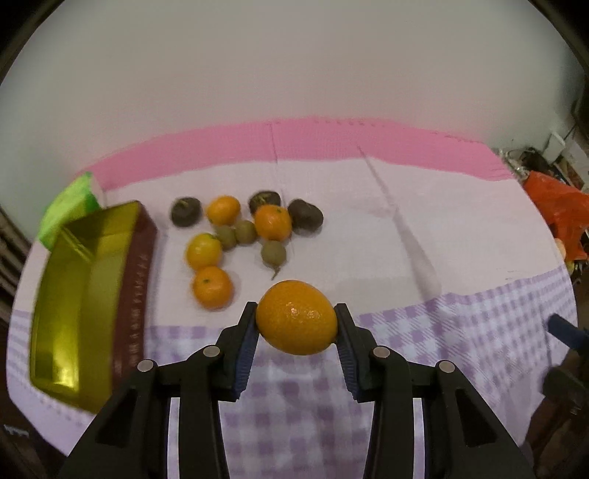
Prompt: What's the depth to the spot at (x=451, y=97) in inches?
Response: 14.6

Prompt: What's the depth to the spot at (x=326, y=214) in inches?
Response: 10.9

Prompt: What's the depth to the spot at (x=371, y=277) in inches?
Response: 8.9

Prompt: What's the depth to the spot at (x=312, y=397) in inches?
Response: 6.1

